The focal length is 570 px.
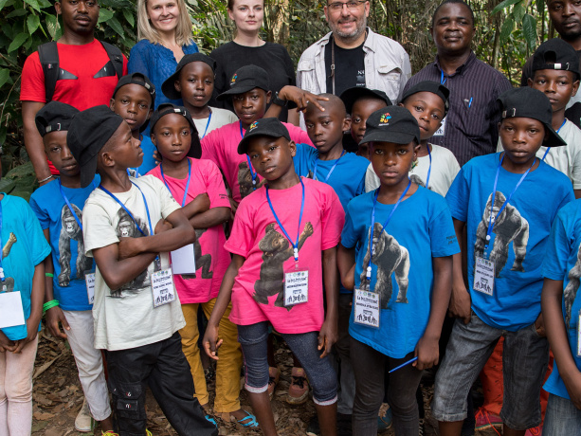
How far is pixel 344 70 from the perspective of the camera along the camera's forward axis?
416 centimetres

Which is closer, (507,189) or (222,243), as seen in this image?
(507,189)

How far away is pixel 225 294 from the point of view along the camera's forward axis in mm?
3049

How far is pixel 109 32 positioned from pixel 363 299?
368 centimetres

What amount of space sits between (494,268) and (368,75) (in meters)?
1.94

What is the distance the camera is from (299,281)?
2.93 m

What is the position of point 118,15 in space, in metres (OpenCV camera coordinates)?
(-1.51, -1.78, 5.15)

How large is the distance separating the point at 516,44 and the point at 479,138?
3.83 metres

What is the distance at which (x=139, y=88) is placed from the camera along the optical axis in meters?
3.53

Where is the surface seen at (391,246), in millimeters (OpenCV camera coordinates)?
(481, 136, 2675)

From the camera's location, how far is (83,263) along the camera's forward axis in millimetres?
3284

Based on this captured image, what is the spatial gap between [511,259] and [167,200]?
1779 mm

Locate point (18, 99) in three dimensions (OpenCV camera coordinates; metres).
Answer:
(-2.28, -1.00, 5.00)

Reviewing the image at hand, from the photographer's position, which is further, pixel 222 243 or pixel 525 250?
pixel 222 243

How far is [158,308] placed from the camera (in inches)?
119

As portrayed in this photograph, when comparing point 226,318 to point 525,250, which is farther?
point 226,318

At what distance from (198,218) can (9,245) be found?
963 mm

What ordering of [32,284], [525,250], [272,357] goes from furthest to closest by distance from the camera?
[272,357] → [32,284] → [525,250]

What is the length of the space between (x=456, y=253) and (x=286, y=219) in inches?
34.2

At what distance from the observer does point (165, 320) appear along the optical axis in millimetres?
3040

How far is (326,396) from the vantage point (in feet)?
10.2

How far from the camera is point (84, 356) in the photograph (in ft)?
11.0

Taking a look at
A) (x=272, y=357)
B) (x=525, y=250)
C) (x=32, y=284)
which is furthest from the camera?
(x=272, y=357)
